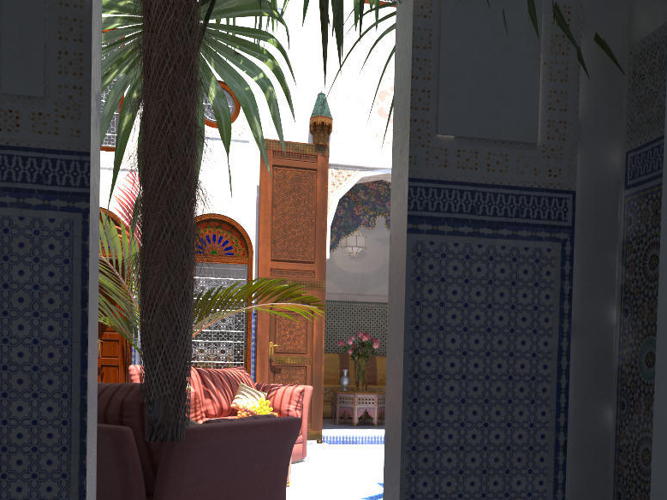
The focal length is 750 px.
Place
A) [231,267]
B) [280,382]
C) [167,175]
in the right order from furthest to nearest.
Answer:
1. [231,267]
2. [280,382]
3. [167,175]

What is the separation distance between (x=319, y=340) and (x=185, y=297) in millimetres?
4302

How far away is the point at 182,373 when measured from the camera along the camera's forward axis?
204 centimetres

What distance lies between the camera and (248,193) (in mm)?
6442

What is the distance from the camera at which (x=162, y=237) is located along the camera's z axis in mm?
2063

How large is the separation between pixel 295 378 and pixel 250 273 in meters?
0.96

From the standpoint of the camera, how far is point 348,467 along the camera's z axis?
507 centimetres

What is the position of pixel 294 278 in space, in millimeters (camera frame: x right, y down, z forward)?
(-327, 242, 6319)

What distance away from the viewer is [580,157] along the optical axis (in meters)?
1.92

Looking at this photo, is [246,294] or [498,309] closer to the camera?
[498,309]

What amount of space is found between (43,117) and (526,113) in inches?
43.3

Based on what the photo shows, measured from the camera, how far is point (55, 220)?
5.46 feet

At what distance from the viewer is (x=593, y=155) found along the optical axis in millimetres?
1928

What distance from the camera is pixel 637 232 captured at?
1837mm

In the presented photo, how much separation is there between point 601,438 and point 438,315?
1.77ft

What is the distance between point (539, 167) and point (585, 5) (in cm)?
42

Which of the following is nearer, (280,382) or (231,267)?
(280,382)

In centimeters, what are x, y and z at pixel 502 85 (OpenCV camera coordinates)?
(41, -39, 188)

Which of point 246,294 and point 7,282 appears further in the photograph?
point 246,294

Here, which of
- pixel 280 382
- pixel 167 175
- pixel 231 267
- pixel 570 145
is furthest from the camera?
pixel 231 267

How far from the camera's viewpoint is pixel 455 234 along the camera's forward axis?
5.98 ft

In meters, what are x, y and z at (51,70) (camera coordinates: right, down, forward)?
(-0.59, -0.37, 1.71)

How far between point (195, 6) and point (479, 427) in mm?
1357
